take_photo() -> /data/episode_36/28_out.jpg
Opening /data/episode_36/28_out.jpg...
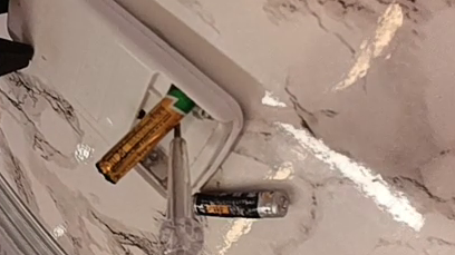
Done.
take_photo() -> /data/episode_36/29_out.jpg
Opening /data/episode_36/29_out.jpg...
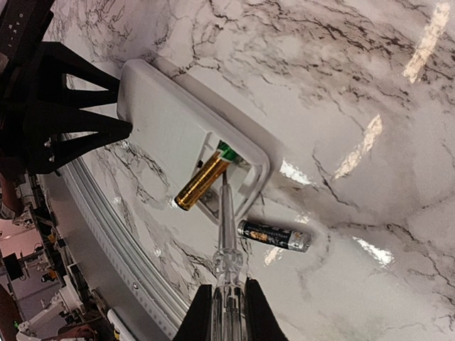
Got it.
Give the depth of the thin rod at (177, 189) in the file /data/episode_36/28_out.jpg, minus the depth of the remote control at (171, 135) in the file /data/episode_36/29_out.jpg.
-32 millimetres
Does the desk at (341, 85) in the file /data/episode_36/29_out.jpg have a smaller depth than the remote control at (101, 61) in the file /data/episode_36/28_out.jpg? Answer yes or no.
yes
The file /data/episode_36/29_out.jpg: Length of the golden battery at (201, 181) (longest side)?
42 millimetres
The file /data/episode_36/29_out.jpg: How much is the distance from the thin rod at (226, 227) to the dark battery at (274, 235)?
29 millimetres
